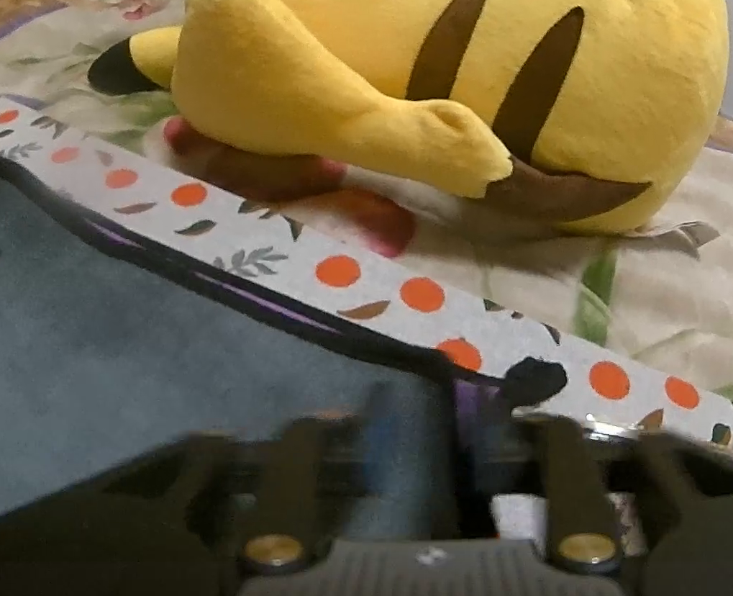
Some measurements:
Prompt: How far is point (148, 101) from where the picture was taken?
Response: About 40.1 centimetres.

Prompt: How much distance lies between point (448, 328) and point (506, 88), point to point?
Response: Just about 13.6 centimetres.

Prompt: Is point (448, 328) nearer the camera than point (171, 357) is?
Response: No

